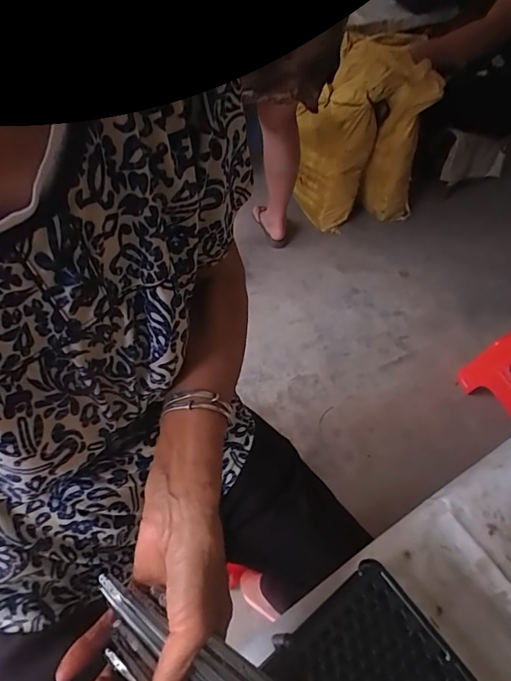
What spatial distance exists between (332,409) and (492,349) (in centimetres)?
50.2

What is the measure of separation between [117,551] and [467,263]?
4.875ft

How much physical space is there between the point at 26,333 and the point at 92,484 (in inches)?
7.22

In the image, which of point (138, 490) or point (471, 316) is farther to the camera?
point (471, 316)

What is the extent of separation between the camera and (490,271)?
1.440 metres

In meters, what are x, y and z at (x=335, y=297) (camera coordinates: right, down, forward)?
(0.273, -0.145, 1.449)

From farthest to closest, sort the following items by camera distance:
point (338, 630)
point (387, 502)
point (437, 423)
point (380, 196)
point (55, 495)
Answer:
point (380, 196) → point (437, 423) → point (387, 502) → point (55, 495) → point (338, 630)

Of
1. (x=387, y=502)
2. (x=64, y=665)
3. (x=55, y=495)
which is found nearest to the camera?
(x=64, y=665)

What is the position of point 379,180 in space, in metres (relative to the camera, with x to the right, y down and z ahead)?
(0.459, -0.595, 1.574)

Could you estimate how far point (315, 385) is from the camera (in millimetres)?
1246

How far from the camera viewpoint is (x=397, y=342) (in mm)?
1373

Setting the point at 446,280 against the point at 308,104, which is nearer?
the point at 308,104

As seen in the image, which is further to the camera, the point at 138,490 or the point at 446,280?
the point at 446,280

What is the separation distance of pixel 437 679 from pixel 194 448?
9.52 inches

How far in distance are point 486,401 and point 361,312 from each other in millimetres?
480

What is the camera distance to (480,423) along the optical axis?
1.184 metres

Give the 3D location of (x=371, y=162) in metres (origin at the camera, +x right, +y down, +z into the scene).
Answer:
(0.423, -0.650, 1.548)

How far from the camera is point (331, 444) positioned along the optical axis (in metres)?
1.150

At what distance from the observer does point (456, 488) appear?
18.70 inches

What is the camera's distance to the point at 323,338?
4.495 ft

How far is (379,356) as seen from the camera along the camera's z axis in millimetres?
1348

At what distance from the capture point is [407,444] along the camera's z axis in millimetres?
1138

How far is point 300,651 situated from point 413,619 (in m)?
0.092
